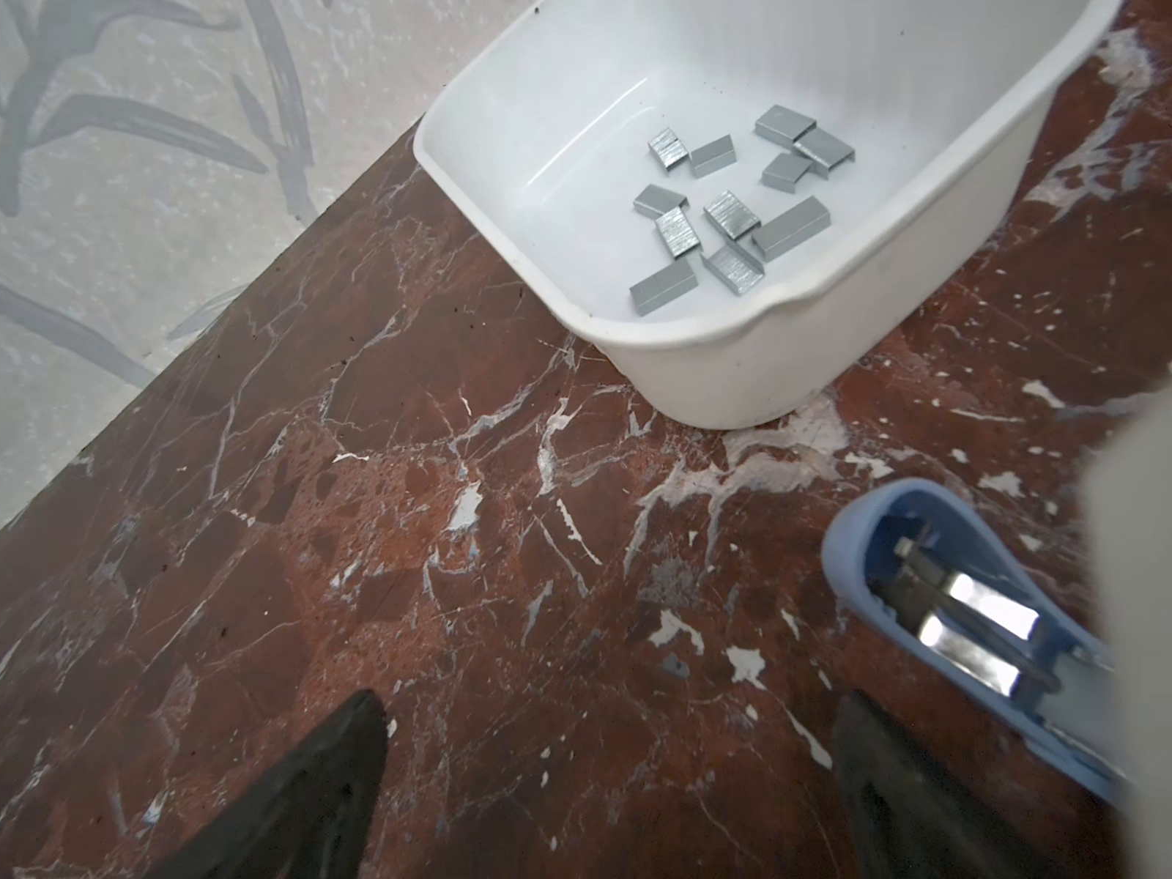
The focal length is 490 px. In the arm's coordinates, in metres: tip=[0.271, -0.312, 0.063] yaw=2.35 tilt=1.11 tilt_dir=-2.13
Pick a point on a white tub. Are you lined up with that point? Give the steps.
White tub: pixel (929, 80)
Going straight down, the gripper lands at: (684, 742)
Error right in the image ≈ 0.117 m
Error up in the image ≈ 0.182 m
Image right, in the arm's axes = (cos(yaw), sin(yaw)) = (cos(2.35), sin(2.35)) = (-0.703, 0.711)
Image up, in the arm's axes = (-sin(yaw), cos(yaw)) = (-0.711, -0.703)
Move = error right * image right + error up * image up = 0.117 * (-0.703, 0.711) + 0.182 * (-0.711, -0.703) = (-0.212, -0.045) m
New position = tip + move = (0.271, -0.312) + (-0.212, -0.045) = (0.059, -0.357) m
Length of the move = sqrt((-0.212)^2 + (-0.045)^2) = 0.217 m
Lined up (within 0.02 m)? 0.217 >= 0.02, so no
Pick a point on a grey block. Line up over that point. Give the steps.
Grey block: pixel (671, 282)
Going straight down, the gripper lands at: (684, 742)
Error right in the image ≈ 0.014 m (measured in the arm's xy plane; from this camera angle, the point appears left of the landing spot)
Error up in the image ≈ 0.154 m
Image right, in the arm's axes = (cos(yaw), sin(yaw)) = (cos(2.35), sin(2.35)) = (-0.703, 0.711)
Image up, in the arm's axes = (-sin(yaw), cos(yaw)) = (-0.711, -0.703)
Move = error right * image right + error up * image up = 0.014 * (-0.703, 0.711) + 0.154 * (-0.711, -0.703) = (-0.119, -0.098) m
New position = tip + move = (0.271, -0.312) + (-0.119, -0.098) = (0.152, -0.410) m
Length of the move = sqrt((-0.119)^2 + (-0.098)^2) = 0.154 m
Lined up before the move (within 0.02 m)? 0.154 >= 0.02, so no
